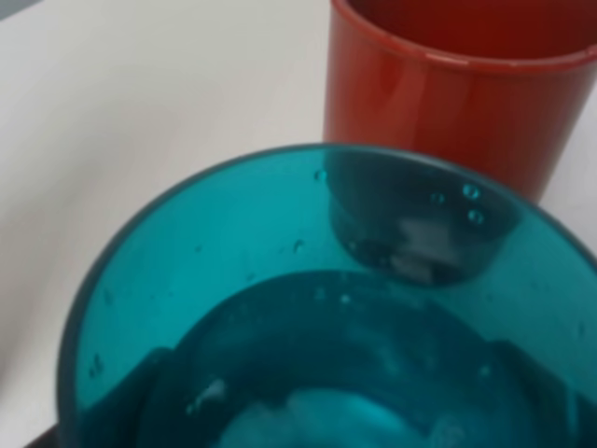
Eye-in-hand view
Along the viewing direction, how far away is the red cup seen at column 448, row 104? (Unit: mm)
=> 141 millimeters
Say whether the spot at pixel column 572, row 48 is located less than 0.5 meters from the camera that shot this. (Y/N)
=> Y
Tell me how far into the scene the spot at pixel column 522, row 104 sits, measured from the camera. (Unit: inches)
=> 5.5 inches
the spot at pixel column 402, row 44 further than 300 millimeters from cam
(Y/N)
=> N
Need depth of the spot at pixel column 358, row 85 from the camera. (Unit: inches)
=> 6.1 inches
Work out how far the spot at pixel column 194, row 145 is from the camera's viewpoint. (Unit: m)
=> 0.244 meters
